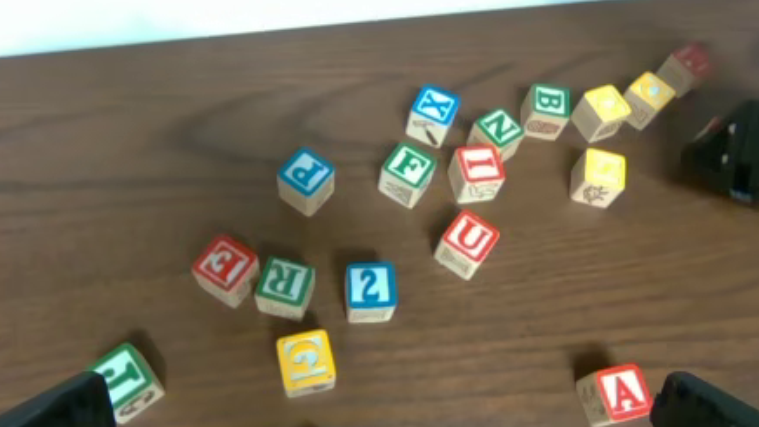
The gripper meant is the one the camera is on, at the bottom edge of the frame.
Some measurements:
what sideways move puts the gripper in line with the yellow block at (x=307, y=361) in meters? No need to be exact.
0.04 to the left
Need to know: does aligning with the red-edged block at (x=225, y=267) require a leftward move of the jaws? Answer yes or no.
Yes.
In gripper-forward terms, how far away is the red-edged block at (x=225, y=267) from the tips in meters? No need to be exact.
0.23
Along the line the hand is pointing, how far ahead of the fingertips does the yellow block at (x=307, y=361) lie in meters? No need to be exact.
0.18
